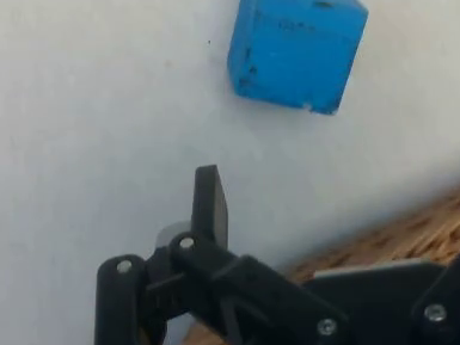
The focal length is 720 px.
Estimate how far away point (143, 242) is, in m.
0.421
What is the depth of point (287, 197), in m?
0.416
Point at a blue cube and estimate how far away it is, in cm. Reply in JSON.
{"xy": [299, 26], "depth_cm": 31.7}
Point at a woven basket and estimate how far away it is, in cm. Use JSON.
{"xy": [437, 232], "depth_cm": 36.4}
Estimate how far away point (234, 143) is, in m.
0.396
